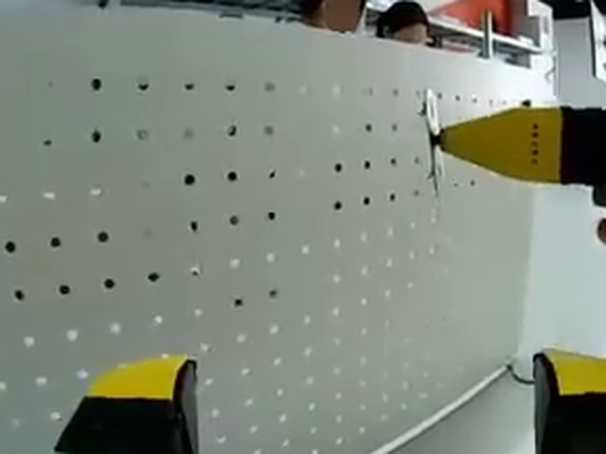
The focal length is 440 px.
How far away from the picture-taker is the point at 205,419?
0.27 metres

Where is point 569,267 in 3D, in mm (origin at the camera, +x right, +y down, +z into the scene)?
(560, 106, 816)

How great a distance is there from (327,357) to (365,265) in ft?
0.25

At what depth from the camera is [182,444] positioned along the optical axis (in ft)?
0.27

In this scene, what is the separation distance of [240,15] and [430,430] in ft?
9.64

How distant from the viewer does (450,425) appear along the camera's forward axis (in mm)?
418

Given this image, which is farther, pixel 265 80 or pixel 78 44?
pixel 265 80

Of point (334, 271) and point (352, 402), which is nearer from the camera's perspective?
point (334, 271)

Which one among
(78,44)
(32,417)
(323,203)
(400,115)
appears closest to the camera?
(78,44)

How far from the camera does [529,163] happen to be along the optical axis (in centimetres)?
13.4

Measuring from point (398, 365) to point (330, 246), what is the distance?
0.478 ft

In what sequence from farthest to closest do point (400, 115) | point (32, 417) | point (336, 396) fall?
point (336, 396)
point (400, 115)
point (32, 417)

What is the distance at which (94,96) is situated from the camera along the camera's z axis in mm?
196

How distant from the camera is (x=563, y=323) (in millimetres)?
594

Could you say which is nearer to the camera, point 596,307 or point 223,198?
point 223,198

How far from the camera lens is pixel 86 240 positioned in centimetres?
21.0

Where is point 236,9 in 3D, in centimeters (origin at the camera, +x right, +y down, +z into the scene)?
(-48.7, -144.3, 270.0)

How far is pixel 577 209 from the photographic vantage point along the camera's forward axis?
1.31 meters

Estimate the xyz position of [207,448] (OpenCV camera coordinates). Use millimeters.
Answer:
(-70, 156, 276)

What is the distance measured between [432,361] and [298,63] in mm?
301

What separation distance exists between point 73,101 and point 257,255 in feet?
0.46

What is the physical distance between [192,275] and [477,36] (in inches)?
149.21

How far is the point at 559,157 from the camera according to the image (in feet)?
0.42
